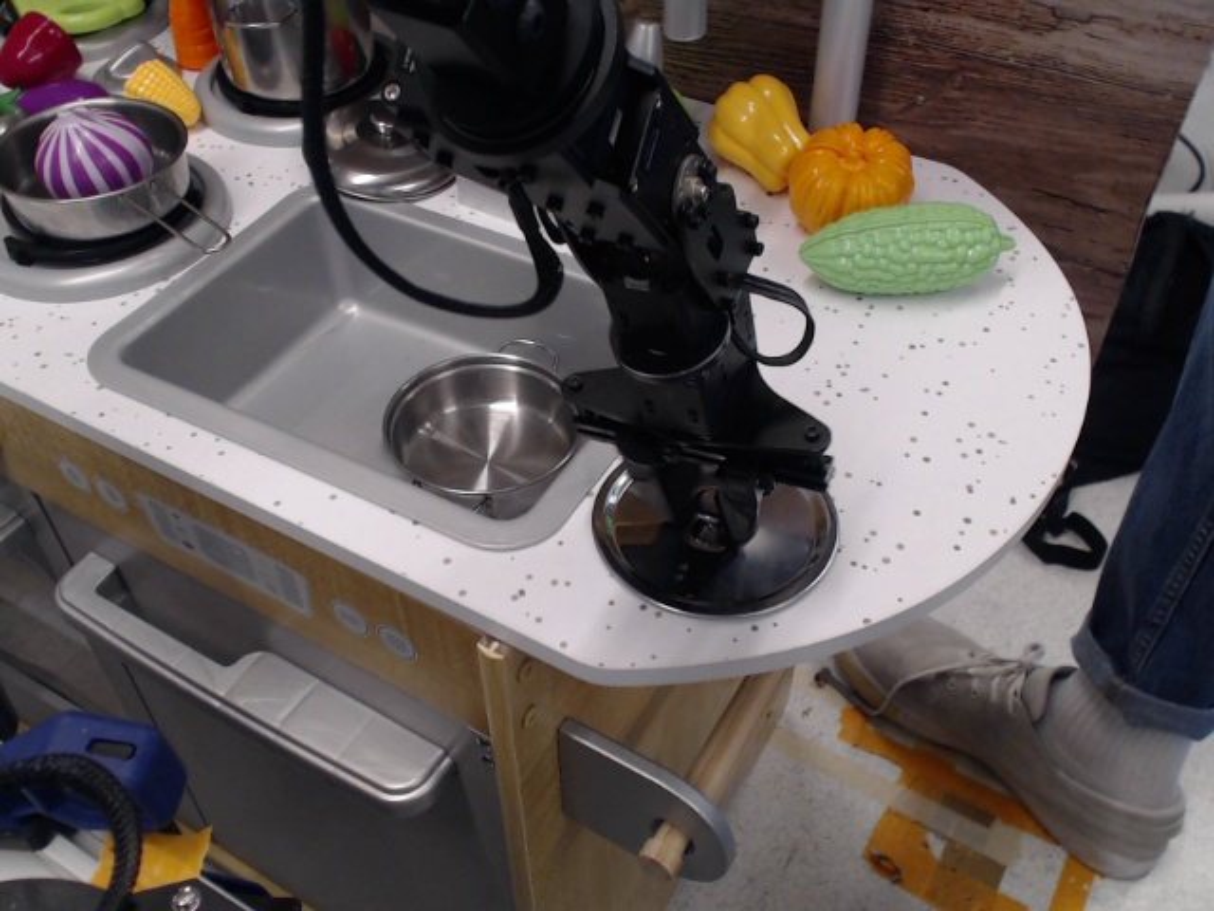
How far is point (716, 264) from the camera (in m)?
0.344
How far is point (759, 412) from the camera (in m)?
0.409
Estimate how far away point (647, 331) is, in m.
0.368
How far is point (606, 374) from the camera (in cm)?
43.4
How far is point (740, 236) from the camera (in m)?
0.357
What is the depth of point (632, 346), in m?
0.379
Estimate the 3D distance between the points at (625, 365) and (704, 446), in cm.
6.5
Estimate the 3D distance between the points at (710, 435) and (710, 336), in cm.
4.4
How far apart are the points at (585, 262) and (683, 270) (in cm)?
3.2
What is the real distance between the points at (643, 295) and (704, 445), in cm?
9.2
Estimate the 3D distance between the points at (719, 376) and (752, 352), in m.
0.033
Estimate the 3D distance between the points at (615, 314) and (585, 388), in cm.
6.9
